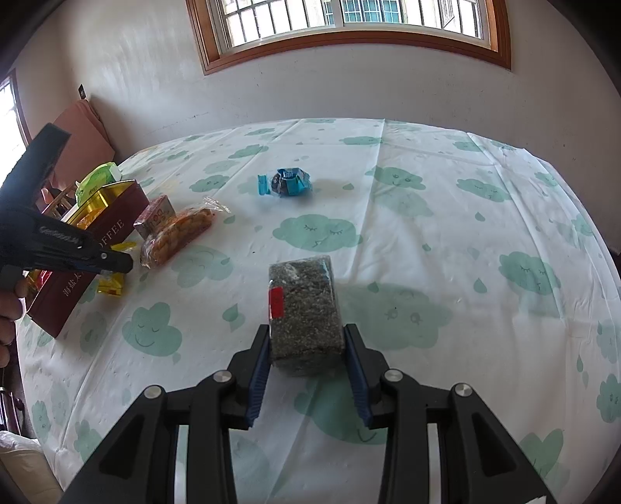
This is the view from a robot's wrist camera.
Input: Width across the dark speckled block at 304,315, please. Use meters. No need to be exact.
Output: 0.03
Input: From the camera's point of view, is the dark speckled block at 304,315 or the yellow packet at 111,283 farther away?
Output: yellow packet
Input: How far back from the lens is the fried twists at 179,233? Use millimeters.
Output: 198
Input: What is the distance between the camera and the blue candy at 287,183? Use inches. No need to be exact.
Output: 9
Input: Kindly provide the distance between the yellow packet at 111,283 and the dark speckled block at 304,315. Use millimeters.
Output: 186
